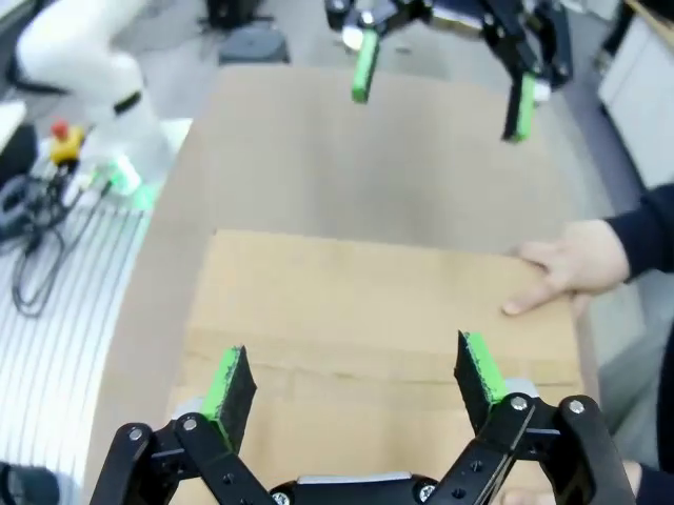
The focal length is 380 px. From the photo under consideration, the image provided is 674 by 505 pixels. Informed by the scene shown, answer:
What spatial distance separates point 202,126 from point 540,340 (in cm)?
54.7

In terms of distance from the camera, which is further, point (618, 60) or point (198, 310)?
point (618, 60)

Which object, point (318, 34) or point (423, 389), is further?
point (318, 34)

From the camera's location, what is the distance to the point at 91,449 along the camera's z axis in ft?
1.073

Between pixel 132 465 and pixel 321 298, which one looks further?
pixel 321 298

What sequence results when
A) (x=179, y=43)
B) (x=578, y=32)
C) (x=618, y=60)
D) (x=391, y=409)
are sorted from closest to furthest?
(x=391, y=409) < (x=618, y=60) < (x=179, y=43) < (x=578, y=32)

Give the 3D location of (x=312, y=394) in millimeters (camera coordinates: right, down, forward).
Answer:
(-19, 103, 282)

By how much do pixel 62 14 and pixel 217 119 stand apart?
0.999 ft

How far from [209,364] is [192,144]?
380 mm

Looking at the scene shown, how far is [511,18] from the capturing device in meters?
0.178

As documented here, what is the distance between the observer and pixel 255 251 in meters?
0.341

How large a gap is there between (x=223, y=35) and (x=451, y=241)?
2.357m

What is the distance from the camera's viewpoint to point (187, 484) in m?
0.238

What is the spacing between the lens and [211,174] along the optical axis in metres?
0.514

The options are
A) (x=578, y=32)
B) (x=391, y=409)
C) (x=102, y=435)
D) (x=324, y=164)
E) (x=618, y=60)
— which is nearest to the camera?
(x=391, y=409)

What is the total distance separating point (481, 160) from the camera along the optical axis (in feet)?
1.833

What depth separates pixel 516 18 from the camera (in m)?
0.180

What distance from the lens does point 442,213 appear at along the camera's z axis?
19.79 inches

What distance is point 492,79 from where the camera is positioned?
2019 millimetres

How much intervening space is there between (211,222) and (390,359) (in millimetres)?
298

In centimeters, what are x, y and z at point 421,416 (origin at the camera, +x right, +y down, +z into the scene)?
(6.5, 12.1, 27.7)

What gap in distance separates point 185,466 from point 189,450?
1.2 centimetres

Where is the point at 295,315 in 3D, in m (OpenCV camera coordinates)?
(-0.035, 0.046, 0.314)
